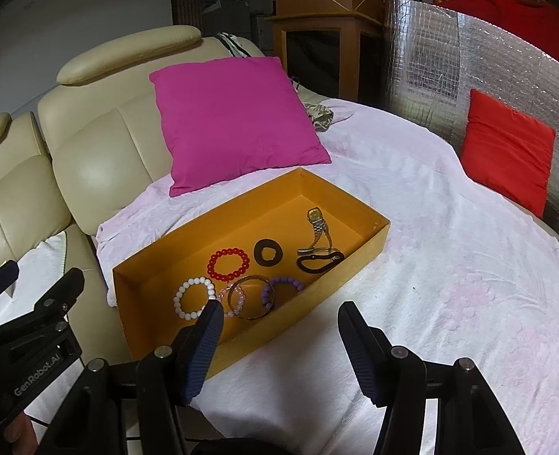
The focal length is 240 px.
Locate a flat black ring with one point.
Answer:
(269, 253)

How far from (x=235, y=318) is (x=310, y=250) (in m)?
0.143

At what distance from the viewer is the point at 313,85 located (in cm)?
91.5

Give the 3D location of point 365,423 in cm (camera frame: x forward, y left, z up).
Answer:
(18.1, -9.1, -20.4)

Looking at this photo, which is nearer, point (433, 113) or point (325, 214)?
point (325, 214)

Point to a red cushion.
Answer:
(511, 148)

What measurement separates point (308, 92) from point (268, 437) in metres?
0.993

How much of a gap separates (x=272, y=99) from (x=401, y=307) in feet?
1.724

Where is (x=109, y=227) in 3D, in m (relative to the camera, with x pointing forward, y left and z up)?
(0.467, 0.397, 0.006)

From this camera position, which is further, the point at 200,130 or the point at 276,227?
the point at 200,130

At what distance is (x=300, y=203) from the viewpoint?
1.449 ft

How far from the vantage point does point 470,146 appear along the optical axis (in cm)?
60.7

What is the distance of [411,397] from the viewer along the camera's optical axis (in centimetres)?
4.9

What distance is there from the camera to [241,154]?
0.506 metres

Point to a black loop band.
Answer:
(320, 263)

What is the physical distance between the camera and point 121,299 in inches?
10.49

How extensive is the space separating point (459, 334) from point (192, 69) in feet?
2.486

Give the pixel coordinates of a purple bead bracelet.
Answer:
[280, 288]

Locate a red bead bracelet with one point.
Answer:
[228,264]

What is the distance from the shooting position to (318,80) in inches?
34.98

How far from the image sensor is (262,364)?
0.814 ft

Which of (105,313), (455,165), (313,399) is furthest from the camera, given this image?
(455,165)

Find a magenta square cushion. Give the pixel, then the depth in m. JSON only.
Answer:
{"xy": [235, 120], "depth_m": 0.502}
